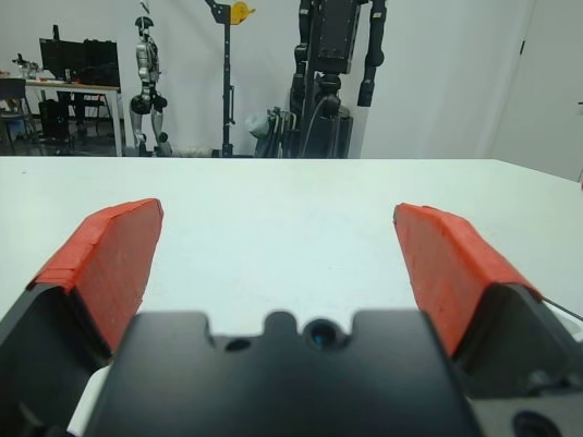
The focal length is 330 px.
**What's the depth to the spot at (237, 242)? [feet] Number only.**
1.1

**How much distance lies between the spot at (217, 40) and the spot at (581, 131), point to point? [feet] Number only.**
8.5

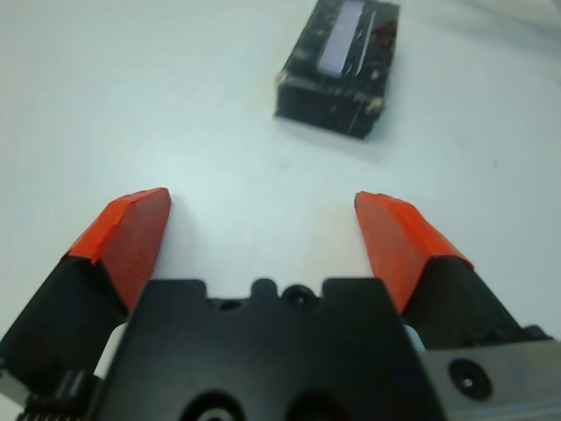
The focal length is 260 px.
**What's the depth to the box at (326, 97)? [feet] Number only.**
0.4

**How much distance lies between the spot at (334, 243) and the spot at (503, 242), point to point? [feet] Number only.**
0.3

